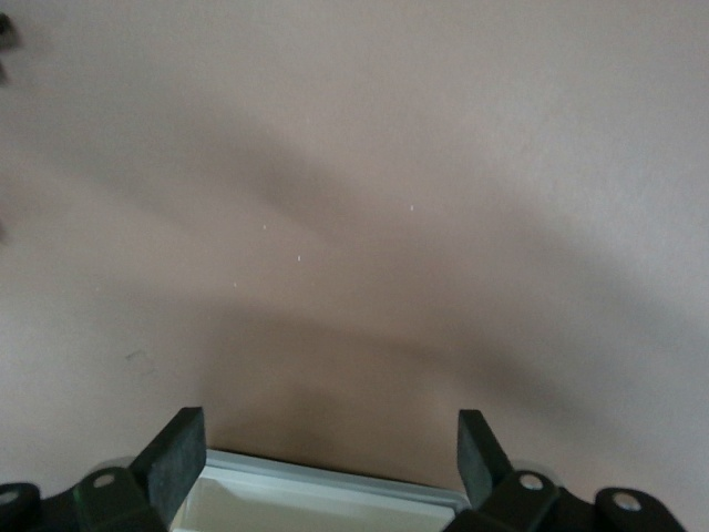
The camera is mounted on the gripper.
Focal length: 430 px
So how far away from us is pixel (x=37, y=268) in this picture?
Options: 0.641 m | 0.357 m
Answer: 0.357 m
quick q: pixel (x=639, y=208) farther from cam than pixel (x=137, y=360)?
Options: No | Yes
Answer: No
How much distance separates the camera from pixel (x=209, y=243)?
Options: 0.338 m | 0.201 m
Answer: 0.338 m
